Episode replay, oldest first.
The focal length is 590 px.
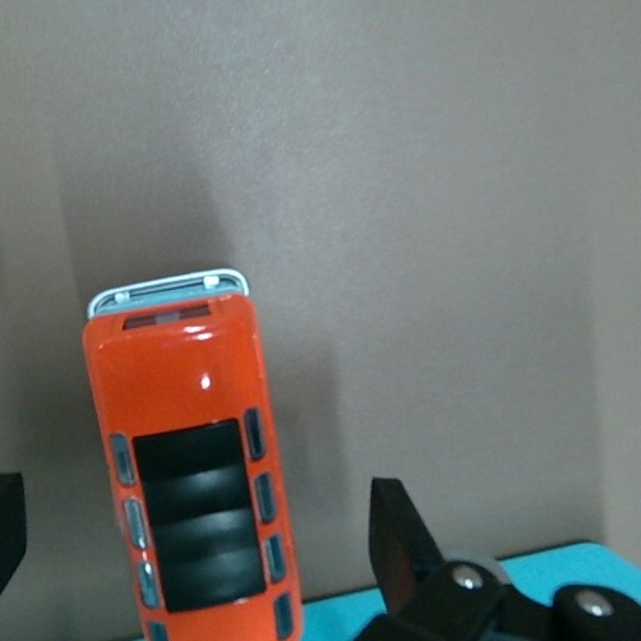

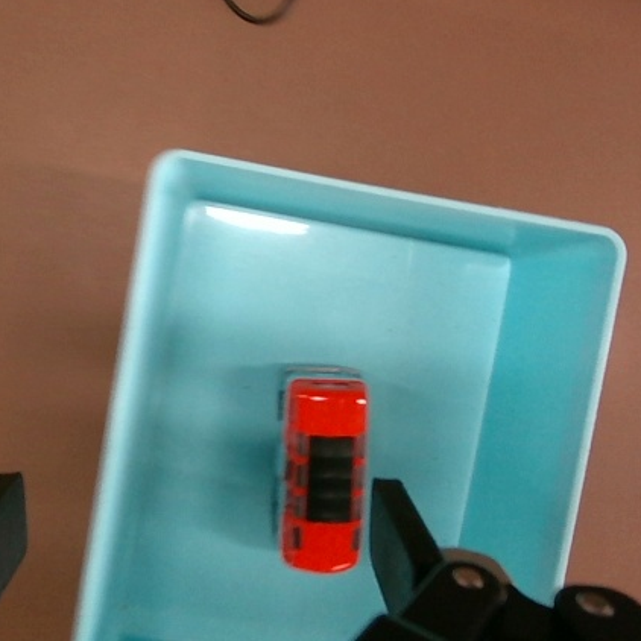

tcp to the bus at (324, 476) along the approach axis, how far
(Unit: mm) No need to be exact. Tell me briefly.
It's 161 millimeters.
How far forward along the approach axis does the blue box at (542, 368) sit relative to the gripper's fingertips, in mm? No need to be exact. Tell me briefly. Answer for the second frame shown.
Approx. 172 millimeters.
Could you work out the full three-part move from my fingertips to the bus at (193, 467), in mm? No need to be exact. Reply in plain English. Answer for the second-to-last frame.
2 millimeters left, 14 millimeters up and 14 millimeters back, relative to the hand.
